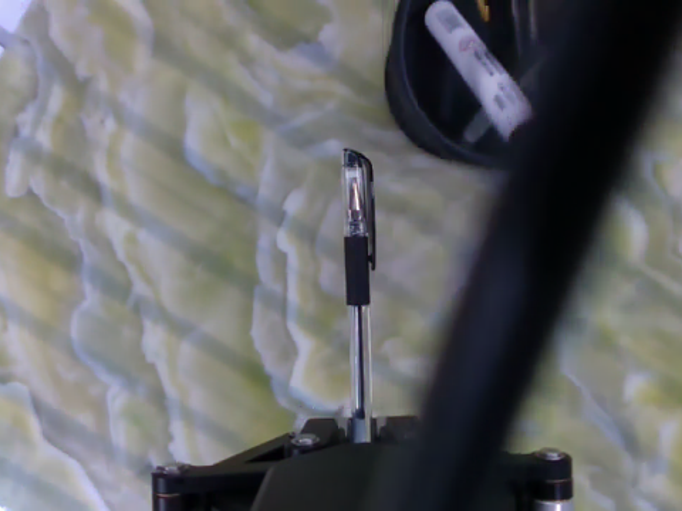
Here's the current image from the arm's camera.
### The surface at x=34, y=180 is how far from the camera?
33.6 centimeters

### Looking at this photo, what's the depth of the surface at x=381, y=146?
33.5 centimeters

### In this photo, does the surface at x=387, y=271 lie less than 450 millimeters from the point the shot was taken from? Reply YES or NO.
YES

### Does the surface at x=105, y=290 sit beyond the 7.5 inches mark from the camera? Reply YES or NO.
YES

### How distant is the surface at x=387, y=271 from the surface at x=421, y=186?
4.9 centimeters

